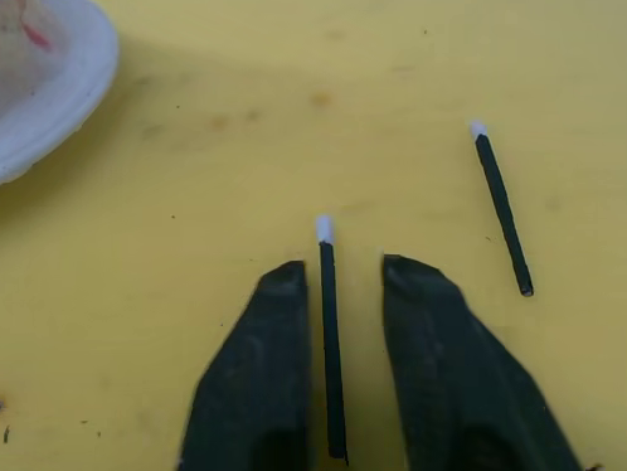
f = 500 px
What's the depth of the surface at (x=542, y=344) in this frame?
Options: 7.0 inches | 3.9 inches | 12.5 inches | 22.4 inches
3.9 inches
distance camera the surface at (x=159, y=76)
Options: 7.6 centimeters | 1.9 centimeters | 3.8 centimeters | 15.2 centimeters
15.2 centimeters
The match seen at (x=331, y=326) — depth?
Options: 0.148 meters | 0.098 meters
0.098 meters
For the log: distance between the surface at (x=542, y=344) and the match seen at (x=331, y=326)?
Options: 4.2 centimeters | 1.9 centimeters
4.2 centimeters
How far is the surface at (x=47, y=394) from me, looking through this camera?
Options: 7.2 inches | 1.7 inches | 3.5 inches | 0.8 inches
3.5 inches
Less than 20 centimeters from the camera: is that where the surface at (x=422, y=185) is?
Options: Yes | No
Yes
